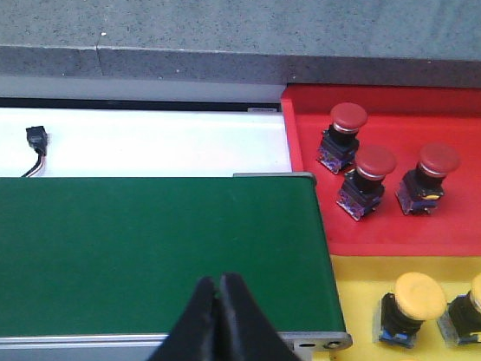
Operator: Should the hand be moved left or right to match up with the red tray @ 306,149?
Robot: right
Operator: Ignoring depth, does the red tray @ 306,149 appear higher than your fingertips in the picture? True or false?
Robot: true
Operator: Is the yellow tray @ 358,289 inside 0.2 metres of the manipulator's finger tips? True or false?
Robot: false
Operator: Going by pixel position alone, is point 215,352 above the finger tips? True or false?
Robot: false
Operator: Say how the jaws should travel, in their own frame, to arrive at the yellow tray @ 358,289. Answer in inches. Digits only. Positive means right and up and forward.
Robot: [5.0, -6.1, 9.8]
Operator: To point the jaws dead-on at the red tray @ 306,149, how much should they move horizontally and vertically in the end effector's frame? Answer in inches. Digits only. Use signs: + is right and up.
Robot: [4.0, -2.5]
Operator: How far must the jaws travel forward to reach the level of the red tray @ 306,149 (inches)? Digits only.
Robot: 15.9
